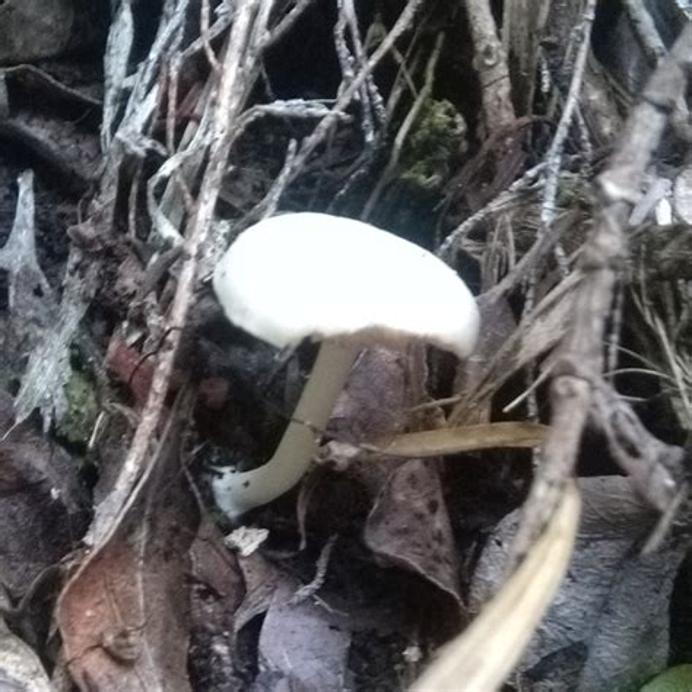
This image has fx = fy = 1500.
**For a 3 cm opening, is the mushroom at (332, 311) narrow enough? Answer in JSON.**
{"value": false}

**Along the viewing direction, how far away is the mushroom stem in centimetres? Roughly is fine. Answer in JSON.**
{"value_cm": 24}

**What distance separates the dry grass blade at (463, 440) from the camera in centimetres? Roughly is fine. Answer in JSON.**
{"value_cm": 24}

